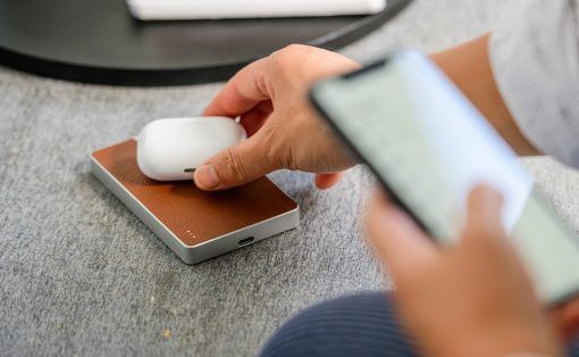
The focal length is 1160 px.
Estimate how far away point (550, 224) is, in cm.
46.8
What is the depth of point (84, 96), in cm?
73.3
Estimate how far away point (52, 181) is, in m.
0.66
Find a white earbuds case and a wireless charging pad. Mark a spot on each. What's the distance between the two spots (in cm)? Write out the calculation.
White earbuds case: pixel (183, 144), depth ≈ 61.2 cm
Wireless charging pad: pixel (195, 208), depth ≈ 60.8 cm
Gap in the image plane ≈ 3.4 cm
Depth gap = 61.2 − 60.8 = 0.4 cm
Straight-line distance = √(gap in the image plane² + depth gap²) = √(3.4² + 0.4²) = 3.4 cm
